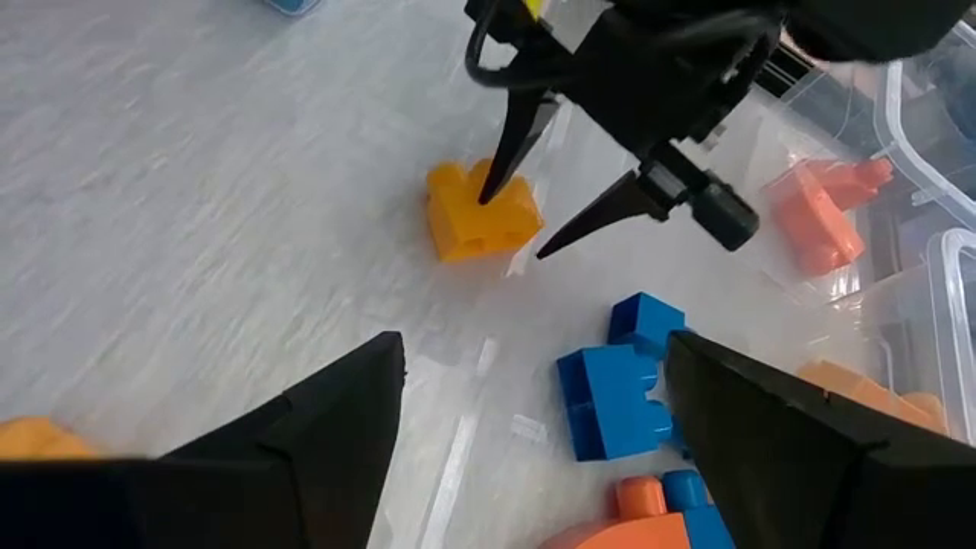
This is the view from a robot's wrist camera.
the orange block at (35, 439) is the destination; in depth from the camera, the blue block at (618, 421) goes closer
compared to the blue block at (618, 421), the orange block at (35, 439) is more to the left in this shot.
